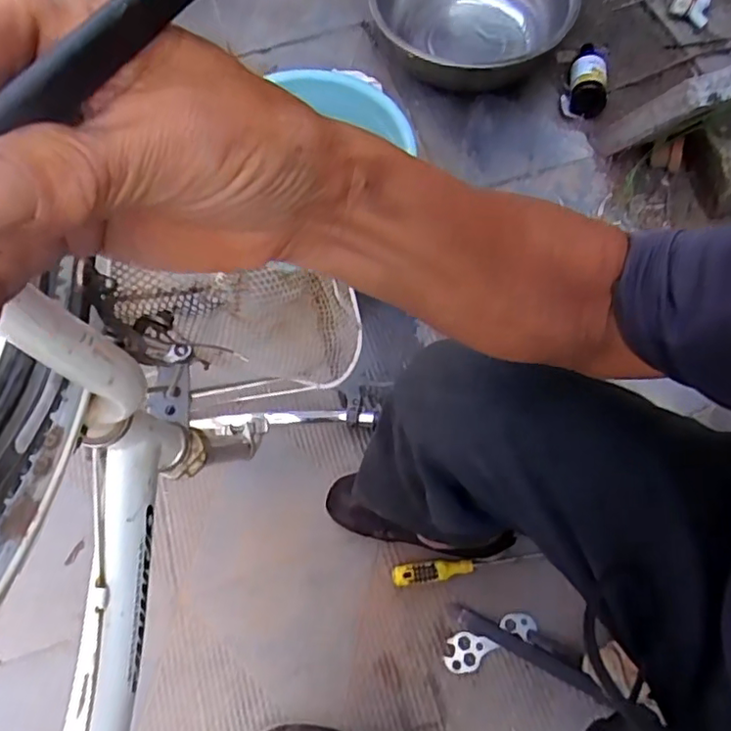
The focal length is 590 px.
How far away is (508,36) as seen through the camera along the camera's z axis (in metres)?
1.081

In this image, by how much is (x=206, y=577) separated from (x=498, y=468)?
582 millimetres

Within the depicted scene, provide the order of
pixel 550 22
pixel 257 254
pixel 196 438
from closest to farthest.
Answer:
pixel 257 254 < pixel 196 438 < pixel 550 22

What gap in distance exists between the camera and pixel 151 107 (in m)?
0.143

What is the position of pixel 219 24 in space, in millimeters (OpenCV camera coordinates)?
(-306, -718, 1206)

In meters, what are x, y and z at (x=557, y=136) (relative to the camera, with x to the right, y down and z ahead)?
(0.348, -0.415, 1.029)

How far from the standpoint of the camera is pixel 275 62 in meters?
1.167

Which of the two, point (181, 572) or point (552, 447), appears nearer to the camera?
point (552, 447)

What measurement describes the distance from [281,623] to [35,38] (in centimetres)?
81.6

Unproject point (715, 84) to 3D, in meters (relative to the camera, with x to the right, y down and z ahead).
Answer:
(0.457, -0.366, 0.729)

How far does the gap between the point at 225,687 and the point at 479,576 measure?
36.2cm

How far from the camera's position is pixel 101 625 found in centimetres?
39.5

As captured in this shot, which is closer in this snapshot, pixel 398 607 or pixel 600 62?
pixel 398 607

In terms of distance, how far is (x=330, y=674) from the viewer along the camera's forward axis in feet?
2.642

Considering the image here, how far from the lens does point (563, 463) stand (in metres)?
0.394

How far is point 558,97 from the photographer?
104.2 centimetres

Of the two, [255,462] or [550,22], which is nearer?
[255,462]

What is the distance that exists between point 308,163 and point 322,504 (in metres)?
0.727

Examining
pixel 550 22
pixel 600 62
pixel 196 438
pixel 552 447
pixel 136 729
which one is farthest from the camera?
pixel 550 22

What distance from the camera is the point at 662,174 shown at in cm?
96.7

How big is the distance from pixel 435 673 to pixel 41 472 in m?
0.621

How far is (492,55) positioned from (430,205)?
110.8 cm

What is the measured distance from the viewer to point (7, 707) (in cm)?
81.1
